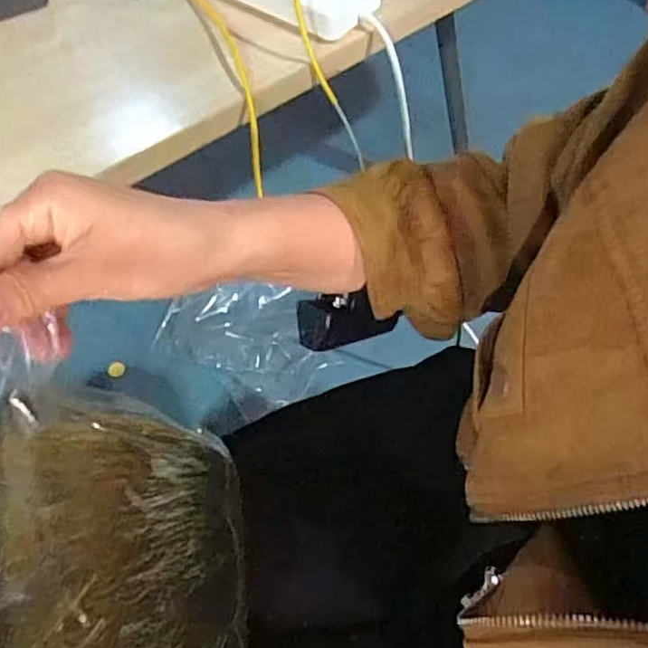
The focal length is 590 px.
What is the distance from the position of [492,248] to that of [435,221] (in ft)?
0.147

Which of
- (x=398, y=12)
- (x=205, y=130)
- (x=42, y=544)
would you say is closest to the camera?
(x=42, y=544)

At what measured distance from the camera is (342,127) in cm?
57.4

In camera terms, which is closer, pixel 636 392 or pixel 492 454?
pixel 636 392

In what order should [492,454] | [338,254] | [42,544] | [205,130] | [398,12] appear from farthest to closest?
[398,12] → [205,130] → [338,254] → [492,454] → [42,544]

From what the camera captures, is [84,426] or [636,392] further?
[84,426]

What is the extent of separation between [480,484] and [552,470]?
0.049m

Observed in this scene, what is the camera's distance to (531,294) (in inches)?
10.78

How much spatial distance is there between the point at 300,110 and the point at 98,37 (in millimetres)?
204

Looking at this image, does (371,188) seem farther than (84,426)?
Yes

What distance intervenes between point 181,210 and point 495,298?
0.686 feet

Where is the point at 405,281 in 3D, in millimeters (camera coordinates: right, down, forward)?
(50, -27, 353)

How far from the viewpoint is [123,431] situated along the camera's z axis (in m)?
0.332

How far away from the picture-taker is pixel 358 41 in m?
0.544

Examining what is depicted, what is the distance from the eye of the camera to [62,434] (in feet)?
0.970

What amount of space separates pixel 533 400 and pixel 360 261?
12.4 cm

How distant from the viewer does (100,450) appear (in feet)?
1.023

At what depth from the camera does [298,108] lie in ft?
1.812

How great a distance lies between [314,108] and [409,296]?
0.276m

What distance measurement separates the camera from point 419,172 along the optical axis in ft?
1.177

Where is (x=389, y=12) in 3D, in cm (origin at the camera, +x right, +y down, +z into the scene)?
(6.6, -30.9, 55.7)

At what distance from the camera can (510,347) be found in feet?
0.938

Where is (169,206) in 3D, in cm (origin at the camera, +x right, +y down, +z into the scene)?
(-7.4, -5.8, 28.9)
